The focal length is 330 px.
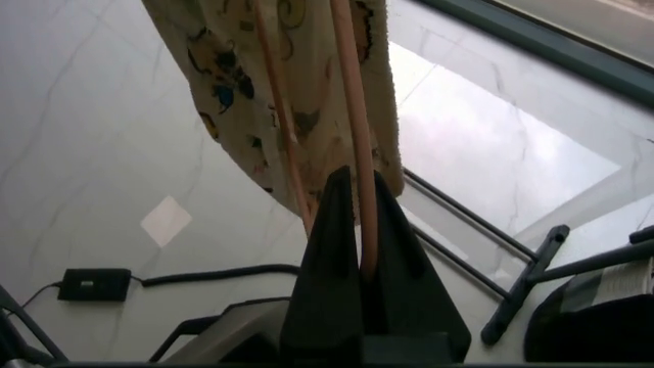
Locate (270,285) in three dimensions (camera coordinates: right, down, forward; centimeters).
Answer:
(-16.7, 30.0, 97.6)

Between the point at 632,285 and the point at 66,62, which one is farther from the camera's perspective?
the point at 66,62

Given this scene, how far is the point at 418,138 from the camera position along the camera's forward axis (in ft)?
3.652

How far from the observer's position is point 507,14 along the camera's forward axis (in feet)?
3.780

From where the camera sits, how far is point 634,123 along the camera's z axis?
1015mm

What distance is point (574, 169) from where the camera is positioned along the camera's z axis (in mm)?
1001

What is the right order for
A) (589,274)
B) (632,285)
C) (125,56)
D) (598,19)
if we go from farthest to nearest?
(125,56)
(598,19)
(589,274)
(632,285)

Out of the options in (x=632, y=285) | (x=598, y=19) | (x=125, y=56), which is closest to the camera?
(x=632, y=285)

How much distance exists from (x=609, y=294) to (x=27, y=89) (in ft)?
6.615

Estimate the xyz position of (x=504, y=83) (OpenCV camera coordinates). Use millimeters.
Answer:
(611, -348, 1126)

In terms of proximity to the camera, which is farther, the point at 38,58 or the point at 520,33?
the point at 38,58

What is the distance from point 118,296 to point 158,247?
0.596ft

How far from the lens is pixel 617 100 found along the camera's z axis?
1.045 meters

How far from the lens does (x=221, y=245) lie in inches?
40.86

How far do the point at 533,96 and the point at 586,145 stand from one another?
22.2 cm

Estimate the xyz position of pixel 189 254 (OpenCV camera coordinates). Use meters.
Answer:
(-0.434, 0.220, 1.038)

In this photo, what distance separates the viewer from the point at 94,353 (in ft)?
3.134

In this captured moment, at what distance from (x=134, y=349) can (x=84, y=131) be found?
0.840 meters

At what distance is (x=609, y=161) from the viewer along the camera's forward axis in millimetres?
992

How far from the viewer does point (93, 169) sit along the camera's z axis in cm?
118.9

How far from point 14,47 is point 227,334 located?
5.591ft

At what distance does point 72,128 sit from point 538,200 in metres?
1.677
